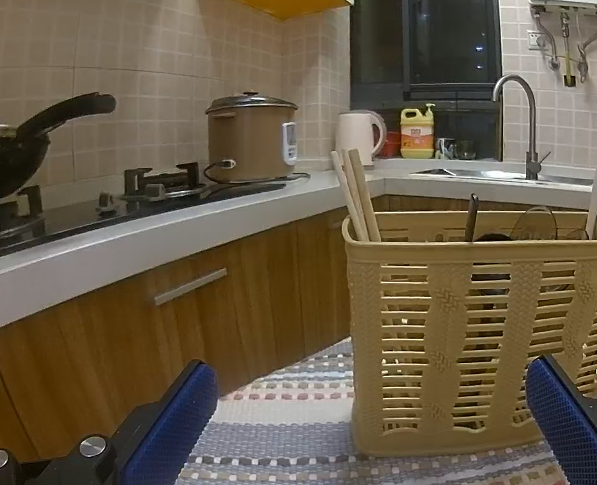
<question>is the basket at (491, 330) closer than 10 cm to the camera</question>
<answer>no</answer>
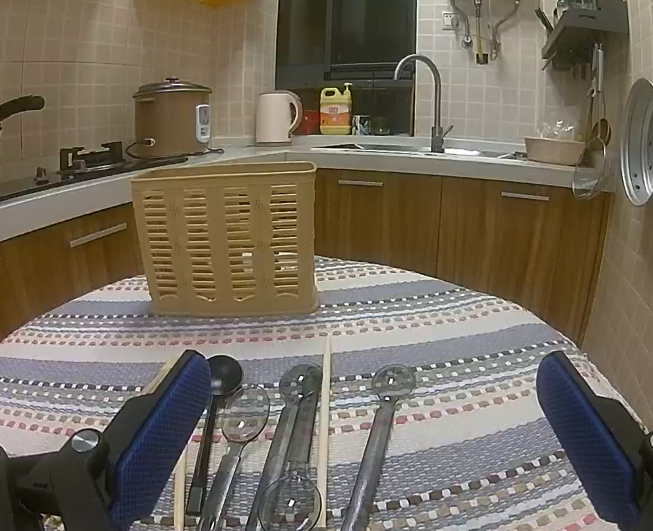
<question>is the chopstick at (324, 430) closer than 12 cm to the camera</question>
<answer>no</answer>
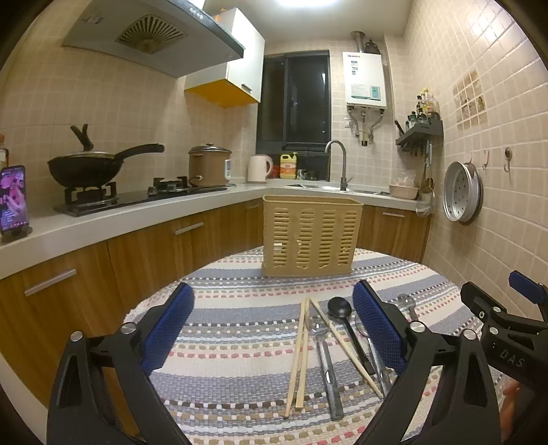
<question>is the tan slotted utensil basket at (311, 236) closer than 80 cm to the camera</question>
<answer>yes</answer>
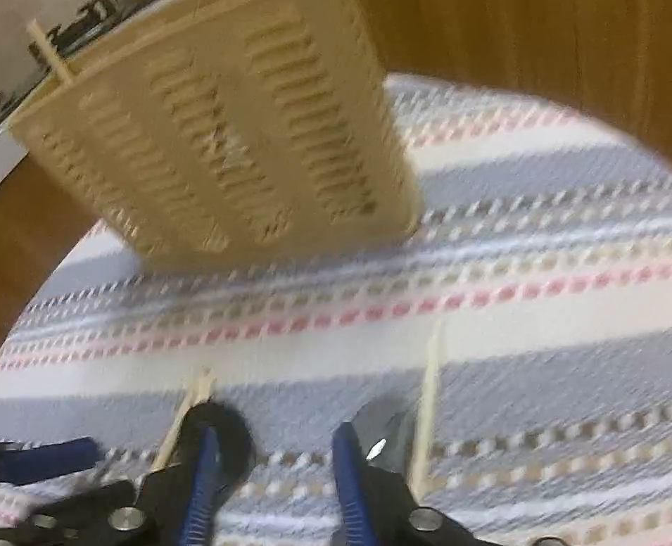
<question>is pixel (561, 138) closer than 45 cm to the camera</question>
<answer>yes</answer>
